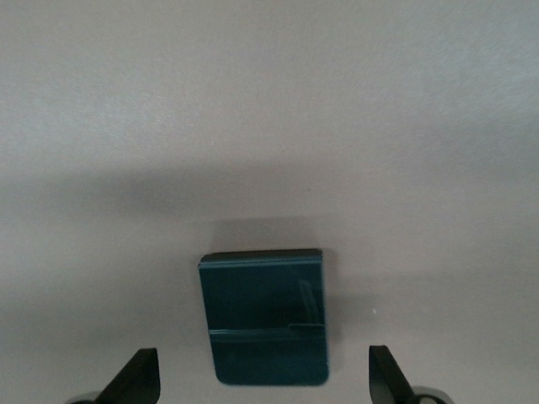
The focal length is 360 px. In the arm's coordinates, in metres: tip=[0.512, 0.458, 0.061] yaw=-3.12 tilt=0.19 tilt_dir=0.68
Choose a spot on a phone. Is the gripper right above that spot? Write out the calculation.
Phone: pixel (264, 317)
Spot straight below the gripper: (278, 312)
Error right in the image ≈ -0.008 m
Error up in the image ≈ -0.003 m
Image right, in the arm's axes = (cos(yaw), sin(yaw)) = (cos(-3.12), sin(-3.12)) = (-1.000, -0.022)
Image up, in the arm's axes = (-sin(yaw), cos(yaw)) = (0.022, -1.000)
Move = error right × image right + error up × image up = -0.008 × (-1.000, -0.022) + (-0.003) × (0.022, -1.000) = (0.008, 0.003) m
Goal = tip + move = (0.512, 0.458) + (0.008, 0.003) = (0.520, 0.461) m
Length of the move = √(0.008² + 0.003²) = 0.009 m
Lined up (within 0.02 m)? 0.009 < 0.02, so yes
